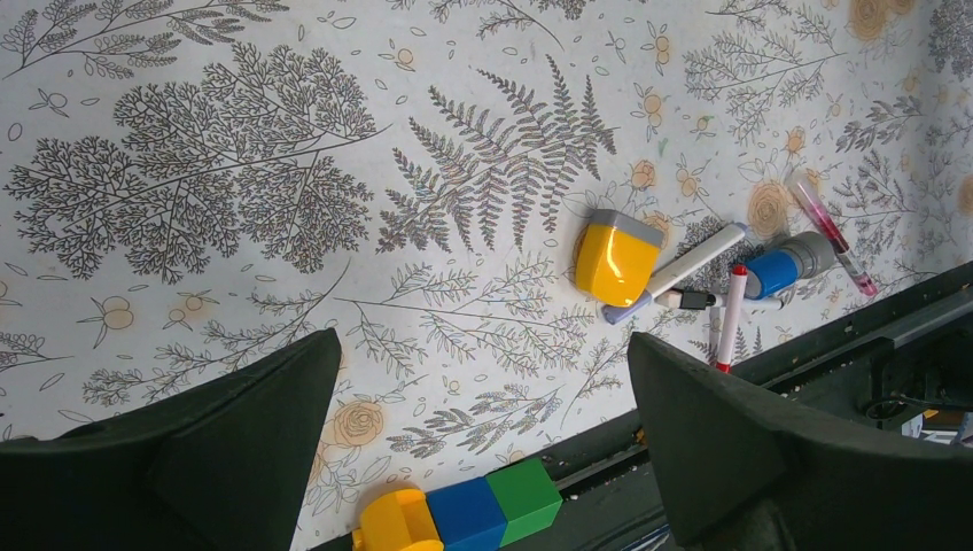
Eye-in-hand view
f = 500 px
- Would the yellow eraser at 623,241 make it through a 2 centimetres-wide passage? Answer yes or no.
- No.
